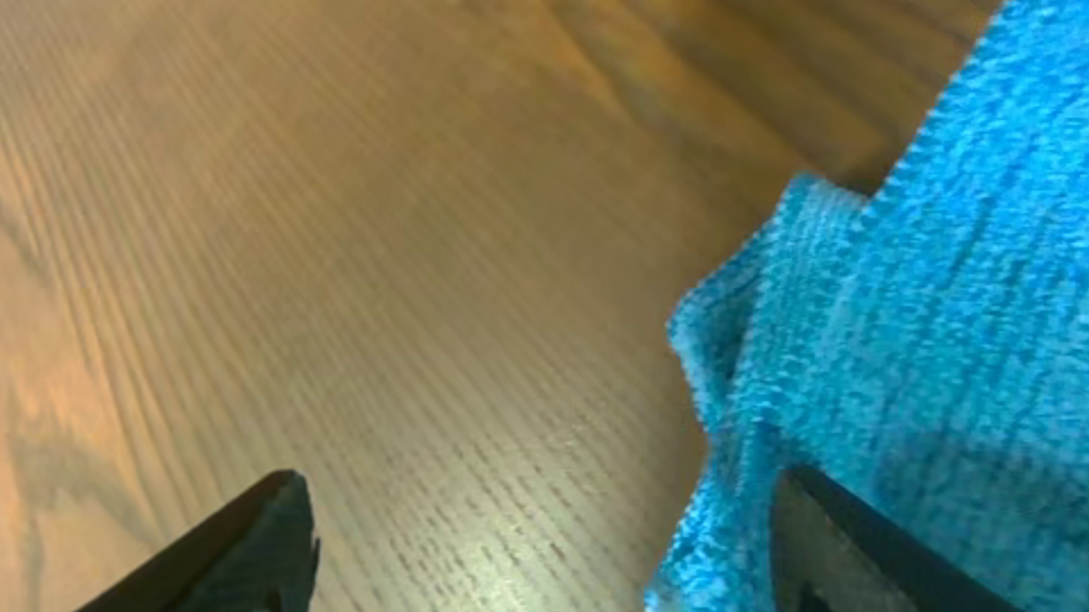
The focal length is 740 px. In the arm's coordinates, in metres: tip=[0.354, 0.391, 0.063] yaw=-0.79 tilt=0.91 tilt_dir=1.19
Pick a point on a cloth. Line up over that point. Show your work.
Cloth: at (990, 307)
Going straight down, the gripper lands at: (680, 536)
Error right in the image ≈ 0.059 m
Error up in the image ≈ 0.030 m
Image right, in the arm's axes = (cos(yaw), sin(yaw)) = (cos(-0.79), sin(-0.79)) = (0.704, -0.710)
Image up, in the arm's axes = (-sin(yaw), cos(yaw)) = (0.710, 0.704)
Move = error right × image right + error up × image up = 0.059 × (0.704, -0.710) + 0.030 × (0.710, 0.704) = (0.063, -0.021) m
Goal = tip + move = (0.354, 0.391) + (0.063, -0.021) = (0.417, 0.370) m
Distance to move = √(0.063² + (-0.021)²) = 0.066 m
Lined up to begin with (within 0.02 m)? 0.066 ≥ 0.02, so no
